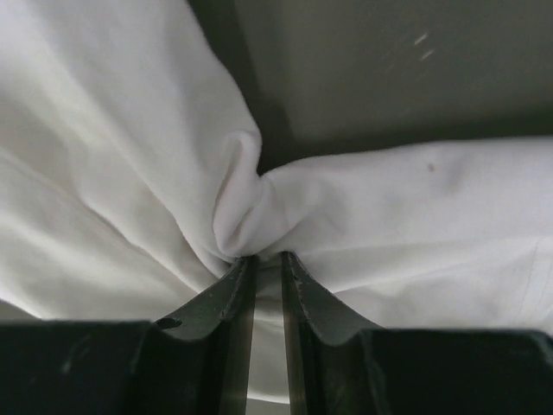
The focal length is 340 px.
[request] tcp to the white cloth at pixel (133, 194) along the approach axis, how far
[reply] 0.9 centimeters
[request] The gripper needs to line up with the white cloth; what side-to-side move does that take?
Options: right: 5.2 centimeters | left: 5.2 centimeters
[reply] left: 5.2 centimeters
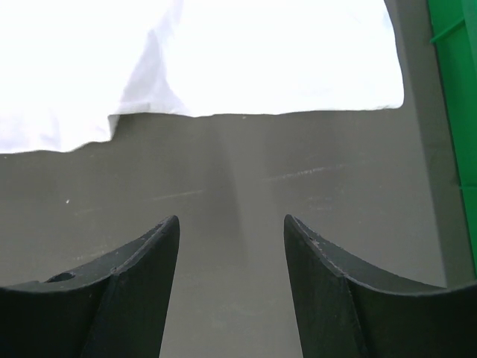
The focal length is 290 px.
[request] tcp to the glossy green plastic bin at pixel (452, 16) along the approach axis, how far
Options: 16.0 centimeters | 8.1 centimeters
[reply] 16.0 centimeters
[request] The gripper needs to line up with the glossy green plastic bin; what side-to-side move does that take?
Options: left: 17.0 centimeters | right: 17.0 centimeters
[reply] right: 17.0 centimeters
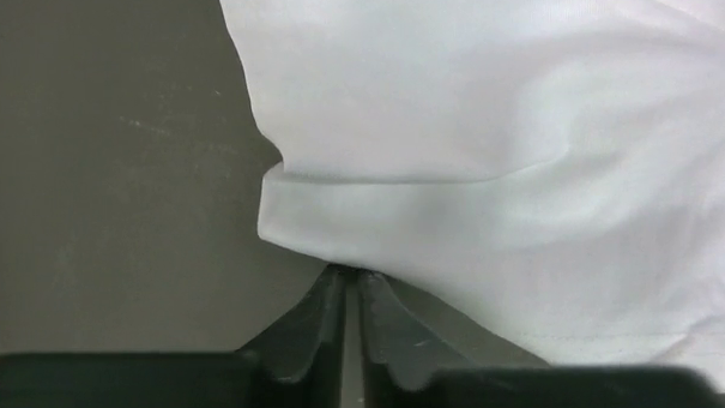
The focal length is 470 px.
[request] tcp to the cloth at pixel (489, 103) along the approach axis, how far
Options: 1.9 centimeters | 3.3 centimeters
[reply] 3.3 centimeters
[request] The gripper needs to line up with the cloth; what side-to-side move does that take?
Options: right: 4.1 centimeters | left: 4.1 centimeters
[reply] right: 4.1 centimeters
